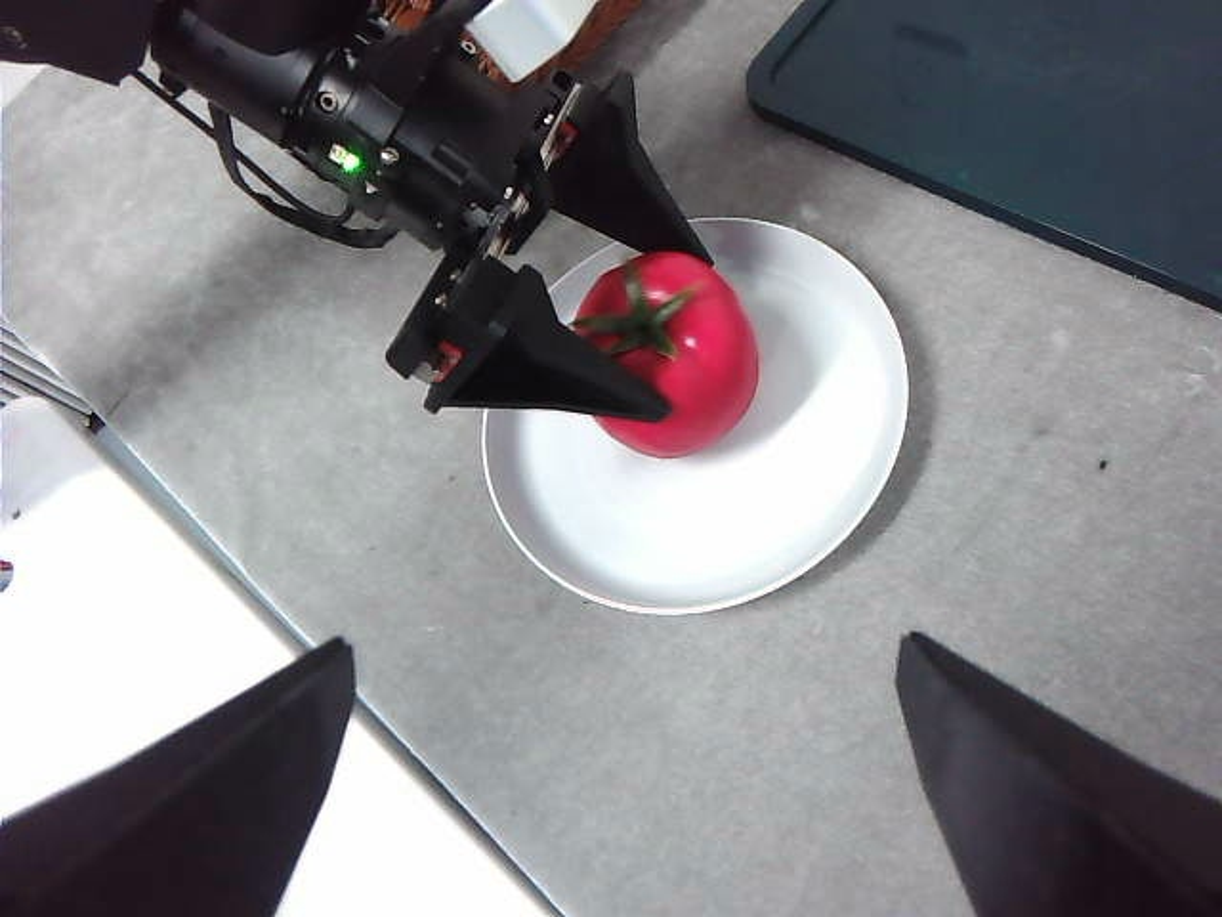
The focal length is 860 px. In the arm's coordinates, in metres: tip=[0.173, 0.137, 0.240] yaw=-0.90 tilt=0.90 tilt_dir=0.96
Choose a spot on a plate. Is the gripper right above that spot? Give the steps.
Plate: pixel (711, 530)
Going straight down, the gripper lands at: (830, 809)
Gap right in the image ≈ -0.036 m
Gap up in the image ≈ 0.107 m
Image right, in the arm's axes = (cos(yaw), sin(yaw)) = (cos(-0.90), sin(-0.90)) = (0.622, -0.783)
Image up, in the arm's axes = (-sin(yaw), cos(yaw)) = (0.783, 0.622)
Move = gap right * image right + gap up * image up = -0.036 * (0.622, -0.783) + 0.107 * (0.783, 0.622) = (0.061, 0.095) m
Target = tip + move = (0.173, 0.137) + (0.061, 0.095) = (0.234, 0.232) m
Length of the move = sqrt(0.061^2 + 0.095^2) = 0.113 m
Lined up (within 0.02 m)? 0.113 >= 0.02, so no
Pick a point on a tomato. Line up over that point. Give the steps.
Tomato: pixel (663, 314)
Going straight down, the gripper lands at: (830, 809)
Gap right in the image ≈ -0.034 m
Gap up in the image ≈ 0.163 m
Image right, in the arm's axes = (cos(yaw), sin(yaw)) = (cos(-0.90), sin(-0.90)) = (0.622, -0.783)
Image up, in the arm's axes = (-sin(yaw), cos(yaw)) = (0.783, 0.622)
Move = gap right * image right + gap up * image up = -0.034 * (0.622, -0.783) + 0.163 * (0.783, 0.622) = (0.106, 0.128) m
Target = tip + move = (0.173, 0.137) + (0.106, 0.128) = (0.279, 0.265) m
Length of the move = sqrt(0.106^2 + 0.128^2) = 0.166 m
Already lined up (within 0.02 m)? 0.166 >= 0.02, so no
